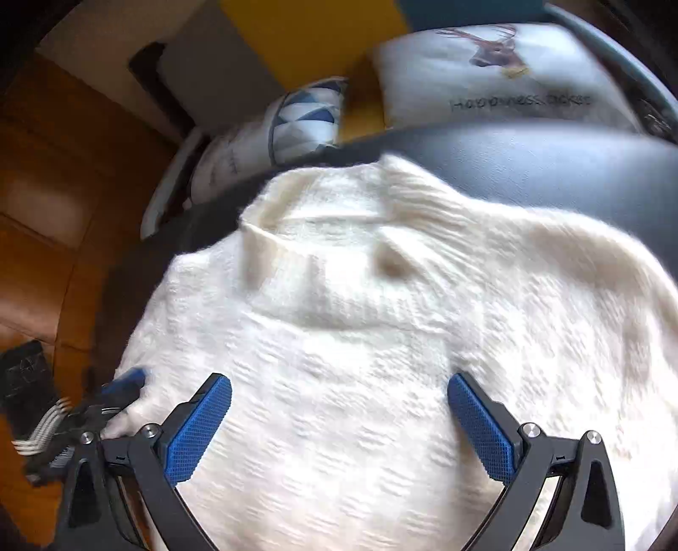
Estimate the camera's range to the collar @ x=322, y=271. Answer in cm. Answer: 16.7
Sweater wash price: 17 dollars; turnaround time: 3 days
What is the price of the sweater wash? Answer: The sweater wash costs 17 dollars.
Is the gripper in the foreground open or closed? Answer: The gripper is open, with its two fingers spread apart.
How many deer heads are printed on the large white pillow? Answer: There is one deer head printed on it.
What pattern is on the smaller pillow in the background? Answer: It has a pattern of triangles in blue, grey and white.
